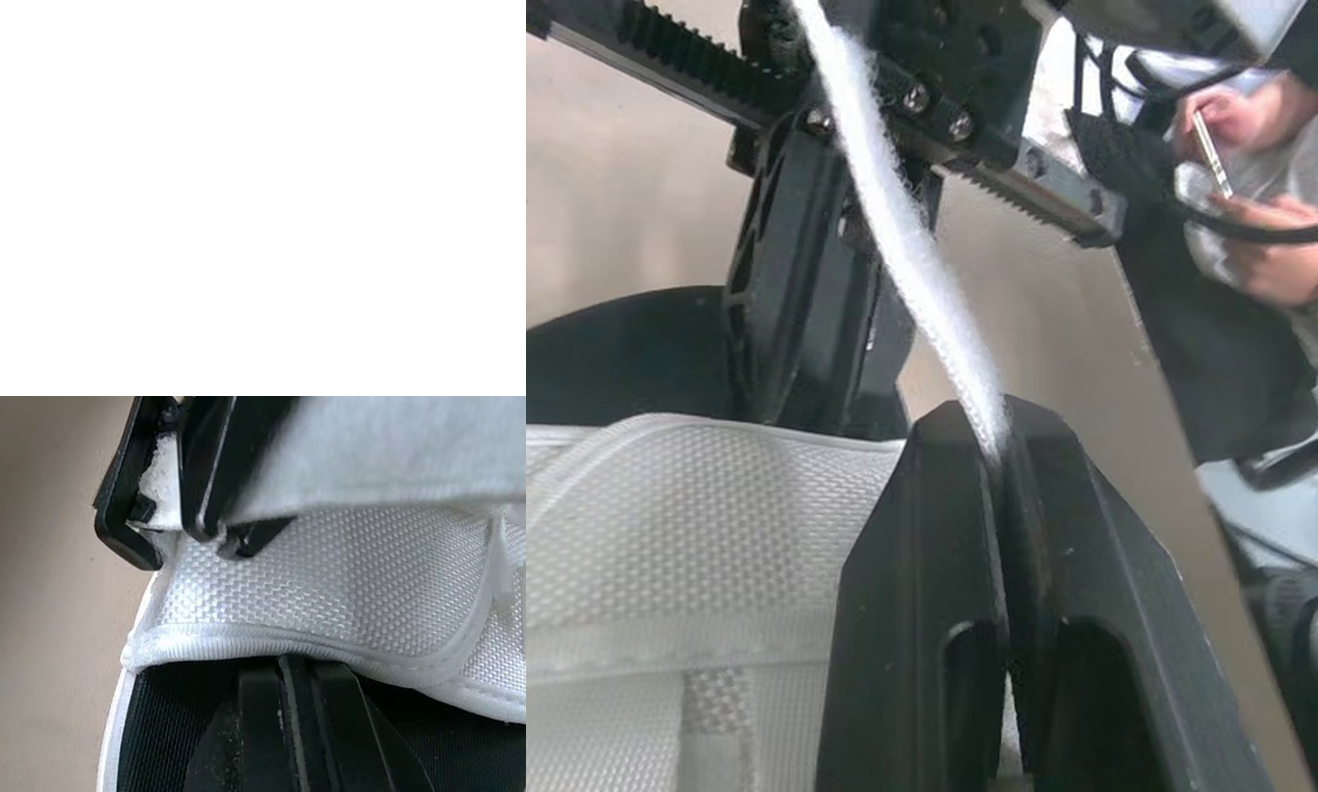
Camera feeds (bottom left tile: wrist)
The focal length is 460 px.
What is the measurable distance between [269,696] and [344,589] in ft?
0.10

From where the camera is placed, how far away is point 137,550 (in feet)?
0.25

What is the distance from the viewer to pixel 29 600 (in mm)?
114

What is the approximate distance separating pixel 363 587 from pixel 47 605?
80 mm

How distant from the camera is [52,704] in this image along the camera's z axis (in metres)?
0.10

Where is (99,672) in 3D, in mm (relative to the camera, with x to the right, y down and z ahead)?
(-41, 20, 110)

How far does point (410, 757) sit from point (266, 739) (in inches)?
0.82

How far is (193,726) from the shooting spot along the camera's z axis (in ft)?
0.30

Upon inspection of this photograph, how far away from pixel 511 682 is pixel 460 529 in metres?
0.04

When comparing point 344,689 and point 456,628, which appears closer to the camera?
point 344,689

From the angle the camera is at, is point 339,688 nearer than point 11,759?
Yes

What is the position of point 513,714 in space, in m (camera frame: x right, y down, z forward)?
(0.065, 0.031, 0.115)

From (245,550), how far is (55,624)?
6.5 cm

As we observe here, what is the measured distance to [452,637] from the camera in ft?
0.34

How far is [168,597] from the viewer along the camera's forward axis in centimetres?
8.4

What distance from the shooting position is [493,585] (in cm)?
12.0

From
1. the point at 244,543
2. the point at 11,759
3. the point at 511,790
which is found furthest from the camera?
the point at 511,790

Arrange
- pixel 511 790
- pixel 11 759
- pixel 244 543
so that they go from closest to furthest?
pixel 244 543 → pixel 11 759 → pixel 511 790

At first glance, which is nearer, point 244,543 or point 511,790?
point 244,543

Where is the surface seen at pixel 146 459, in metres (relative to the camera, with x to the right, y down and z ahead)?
(-0.021, -0.024, 0.080)

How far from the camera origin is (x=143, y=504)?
0.251 ft

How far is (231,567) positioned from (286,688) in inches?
0.99

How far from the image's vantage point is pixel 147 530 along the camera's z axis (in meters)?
0.08
